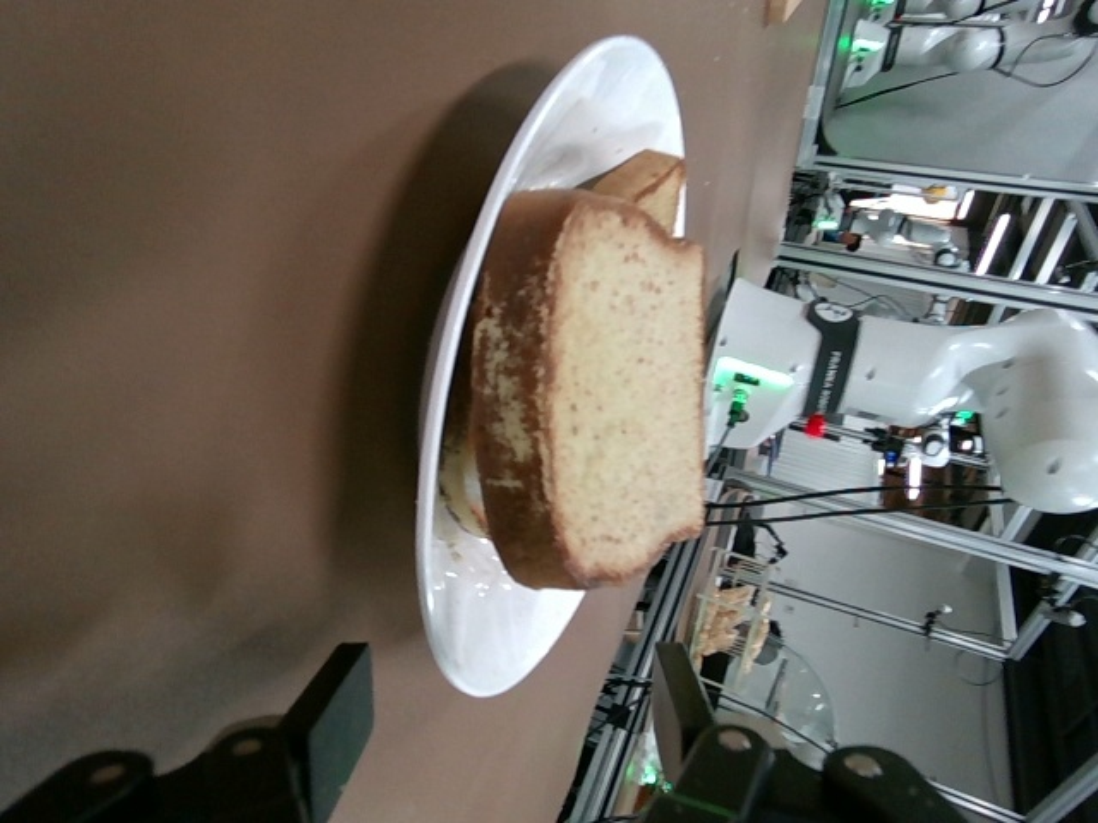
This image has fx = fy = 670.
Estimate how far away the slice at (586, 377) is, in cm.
16.3
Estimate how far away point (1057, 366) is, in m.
0.64
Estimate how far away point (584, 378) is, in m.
0.16
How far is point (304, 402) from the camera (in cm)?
14.8
